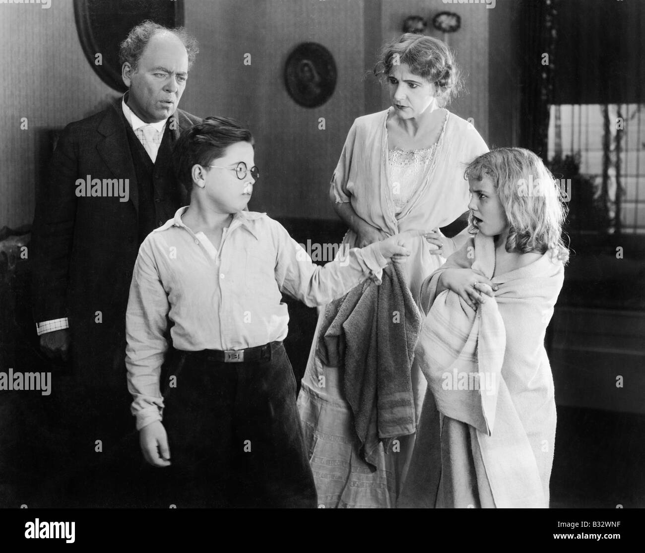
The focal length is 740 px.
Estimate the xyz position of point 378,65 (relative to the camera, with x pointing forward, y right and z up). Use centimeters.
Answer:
(270, 21, 77)

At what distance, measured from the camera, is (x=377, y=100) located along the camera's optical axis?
107 inches

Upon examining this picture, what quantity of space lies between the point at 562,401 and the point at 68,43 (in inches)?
89.8

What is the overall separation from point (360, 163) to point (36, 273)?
1.27m

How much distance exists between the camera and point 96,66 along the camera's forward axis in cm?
268

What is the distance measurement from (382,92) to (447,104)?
0.24 m

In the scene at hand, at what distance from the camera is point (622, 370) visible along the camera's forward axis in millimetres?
2857

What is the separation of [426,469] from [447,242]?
0.81 metres

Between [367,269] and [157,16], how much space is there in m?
1.22

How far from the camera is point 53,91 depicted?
8.91ft

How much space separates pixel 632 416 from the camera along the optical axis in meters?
2.88

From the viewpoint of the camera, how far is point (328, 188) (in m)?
2.77

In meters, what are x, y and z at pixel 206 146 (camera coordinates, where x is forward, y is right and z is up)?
(2.57, -0.40, 0.46)

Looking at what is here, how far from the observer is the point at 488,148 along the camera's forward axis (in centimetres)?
271

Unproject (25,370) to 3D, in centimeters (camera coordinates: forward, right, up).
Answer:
(282, -114, -36)

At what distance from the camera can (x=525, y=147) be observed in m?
2.77

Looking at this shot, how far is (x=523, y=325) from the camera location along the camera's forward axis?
2.50 m

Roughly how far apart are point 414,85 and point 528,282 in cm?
80
